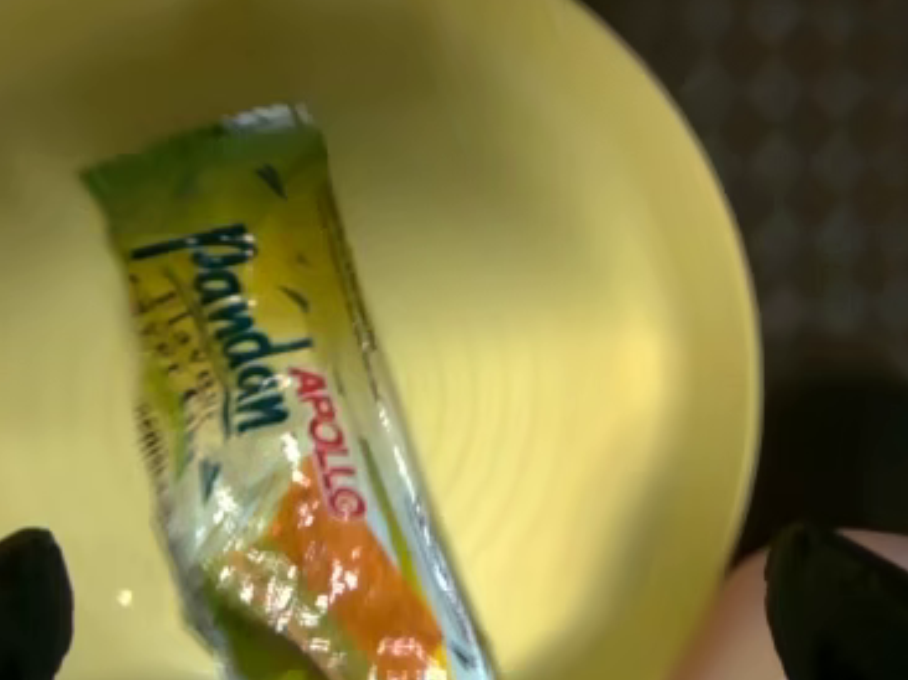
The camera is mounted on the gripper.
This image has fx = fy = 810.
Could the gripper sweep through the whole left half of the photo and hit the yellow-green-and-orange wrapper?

Yes.

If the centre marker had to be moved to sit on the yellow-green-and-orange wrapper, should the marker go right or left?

Left.

